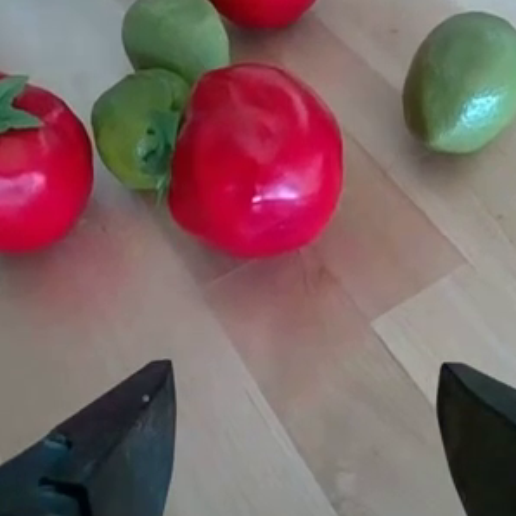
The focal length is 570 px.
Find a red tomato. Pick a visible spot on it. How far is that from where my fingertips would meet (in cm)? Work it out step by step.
Where the fingertips would meet: pixel (314, 395), depth ≈ 10.9 cm
Red tomato: pixel (257, 160), depth ≈ 18.5 cm
Forward = object depth - fingertip depth = 18.5 - 10.9 = 7.6 cm
Right of the fingertips ≈ -1.1 cm
Down from the fingertips ≈ -6.4 cm
Straight-line distance = sqrt(forward^2 + right^2 + down^2) = sqrt(7.6^2 + (-1.1)^2 + (-6.4)^2) = 10.0 cm
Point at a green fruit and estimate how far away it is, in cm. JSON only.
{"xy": [464, 89], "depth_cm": 21.6}
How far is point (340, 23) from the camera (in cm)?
29.3
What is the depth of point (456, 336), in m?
0.20
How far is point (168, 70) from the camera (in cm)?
25.1
